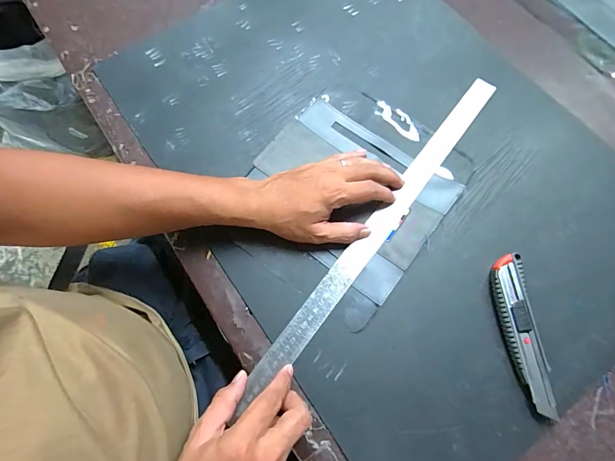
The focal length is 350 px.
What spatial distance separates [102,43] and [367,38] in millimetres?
383

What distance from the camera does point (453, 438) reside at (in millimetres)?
335

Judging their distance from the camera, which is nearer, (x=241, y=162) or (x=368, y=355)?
(x=368, y=355)

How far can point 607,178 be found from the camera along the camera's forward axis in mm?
427

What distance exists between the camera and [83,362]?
270 millimetres

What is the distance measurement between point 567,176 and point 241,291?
0.42 m

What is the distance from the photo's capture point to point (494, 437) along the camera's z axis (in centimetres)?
33.4

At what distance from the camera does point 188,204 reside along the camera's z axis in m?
0.34

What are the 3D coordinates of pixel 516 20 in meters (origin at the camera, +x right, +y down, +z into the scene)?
(0.306, -0.307, 0.505)

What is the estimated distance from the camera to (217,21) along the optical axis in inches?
19.89

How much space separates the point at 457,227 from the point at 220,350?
0.33 meters

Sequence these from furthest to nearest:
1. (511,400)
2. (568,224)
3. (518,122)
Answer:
1. (518,122)
2. (568,224)
3. (511,400)

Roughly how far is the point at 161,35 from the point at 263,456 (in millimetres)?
540

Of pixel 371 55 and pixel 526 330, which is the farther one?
pixel 371 55

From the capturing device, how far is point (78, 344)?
0.905 feet

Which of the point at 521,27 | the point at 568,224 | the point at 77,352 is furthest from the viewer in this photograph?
the point at 521,27

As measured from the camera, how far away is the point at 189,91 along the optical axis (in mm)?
467

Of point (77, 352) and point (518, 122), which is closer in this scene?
point (77, 352)

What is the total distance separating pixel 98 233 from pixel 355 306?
273 millimetres

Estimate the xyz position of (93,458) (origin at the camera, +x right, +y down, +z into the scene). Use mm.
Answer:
(-150, 160, 243)

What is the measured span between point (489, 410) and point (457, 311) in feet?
0.32

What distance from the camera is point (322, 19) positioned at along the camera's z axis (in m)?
0.50

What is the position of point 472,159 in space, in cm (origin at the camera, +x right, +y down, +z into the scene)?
(20.6, -8.8, 43.1)
